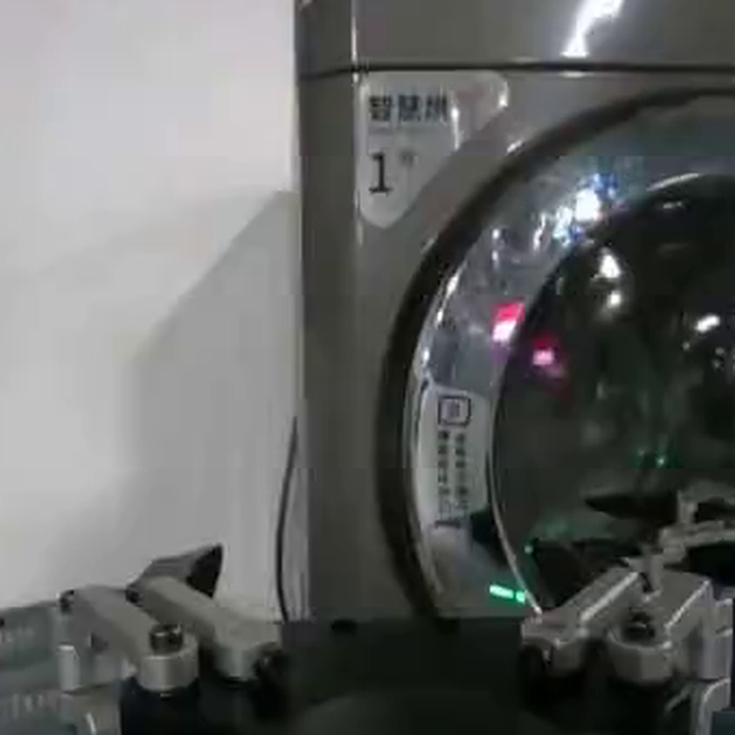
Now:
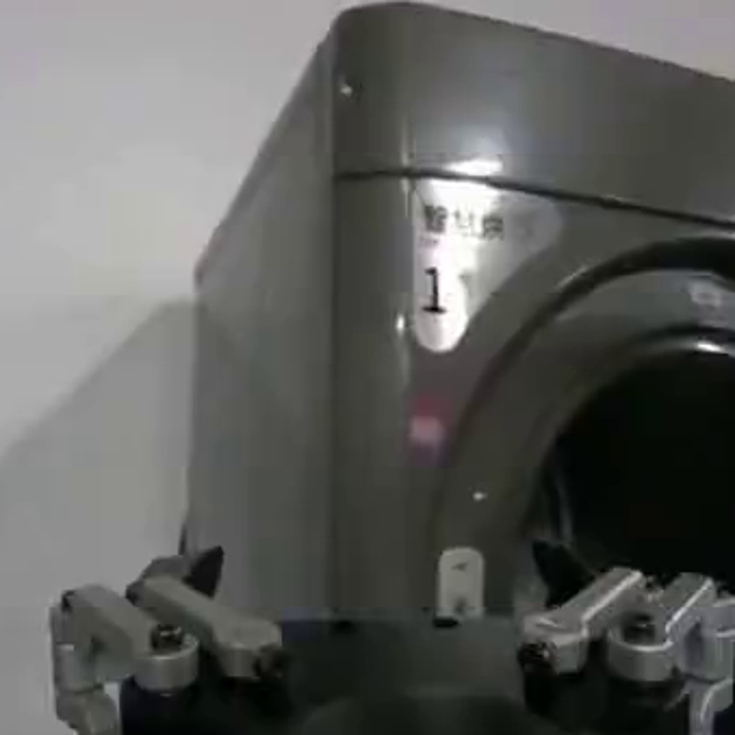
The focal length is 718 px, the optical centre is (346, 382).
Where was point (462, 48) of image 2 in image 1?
out of view
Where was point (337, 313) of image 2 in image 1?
[304, 200]
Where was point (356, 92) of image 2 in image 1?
[314, 0]
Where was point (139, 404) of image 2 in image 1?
[258, 286]
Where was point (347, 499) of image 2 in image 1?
[317, 353]
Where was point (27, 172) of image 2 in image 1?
[148, 88]
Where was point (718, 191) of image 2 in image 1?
[703, 35]
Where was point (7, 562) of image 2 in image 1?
[163, 421]
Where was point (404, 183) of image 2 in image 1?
[354, 78]
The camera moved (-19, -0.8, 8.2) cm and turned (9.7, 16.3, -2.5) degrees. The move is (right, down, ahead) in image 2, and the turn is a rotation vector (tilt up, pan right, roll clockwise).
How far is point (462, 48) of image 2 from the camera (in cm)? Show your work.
Match in image 1: out of view, so can't triangulate
Estimated depth ≈ 52.4 cm
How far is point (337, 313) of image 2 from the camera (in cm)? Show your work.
Match in image 1: (304, 200)
Lens distortion: small
Without the rotation = (304, 200) rotated by (-9.7, -16.3, 2.5) degrees = (99, 313)
Shift in x = 99 - 337 = -238 px
Pixels from centre = 99 - 346 = -247 px
Depth = (focal length × move right - pixels from centre × move ahead) / shift = (718 × (-19) - (-247) × 8.2) / (-238) = (-13642 - (-2025.4)) / (-238) = -11616.6 / (-238) = 48.8 cm
